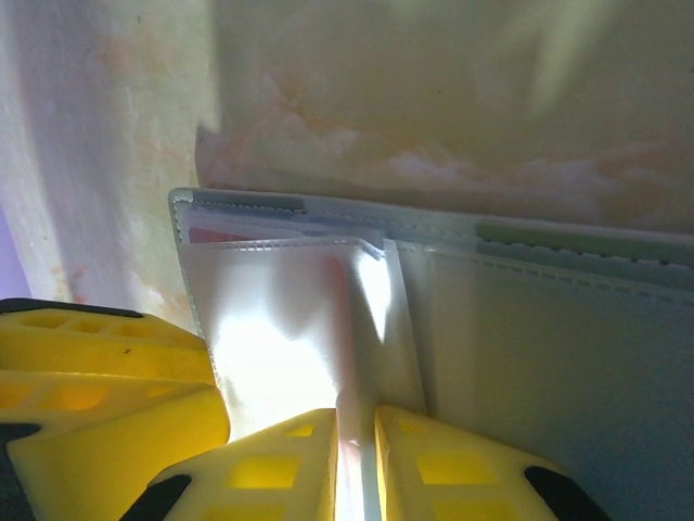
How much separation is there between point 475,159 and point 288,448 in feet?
0.186

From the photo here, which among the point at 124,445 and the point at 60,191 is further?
the point at 60,191

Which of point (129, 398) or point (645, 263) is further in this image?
point (129, 398)

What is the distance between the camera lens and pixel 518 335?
0.063 meters

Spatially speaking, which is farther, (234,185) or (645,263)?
(234,185)

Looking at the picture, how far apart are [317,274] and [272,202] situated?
27 millimetres

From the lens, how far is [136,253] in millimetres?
188

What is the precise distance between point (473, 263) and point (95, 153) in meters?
0.188

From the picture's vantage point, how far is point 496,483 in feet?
0.198

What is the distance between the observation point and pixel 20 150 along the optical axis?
29.9cm

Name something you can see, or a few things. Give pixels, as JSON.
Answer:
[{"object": "loose clear sleeve", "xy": [283, 327]}]

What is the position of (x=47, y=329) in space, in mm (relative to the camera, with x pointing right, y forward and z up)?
(-81, 111, -18)

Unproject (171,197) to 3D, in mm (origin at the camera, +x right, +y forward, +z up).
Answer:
(-60, 142, 22)

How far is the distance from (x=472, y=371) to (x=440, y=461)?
16mm

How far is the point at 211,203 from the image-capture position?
0.390ft

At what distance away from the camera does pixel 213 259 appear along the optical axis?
0.105 m

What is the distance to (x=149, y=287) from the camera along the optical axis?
0.188 metres

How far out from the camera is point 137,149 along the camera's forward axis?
15.5cm
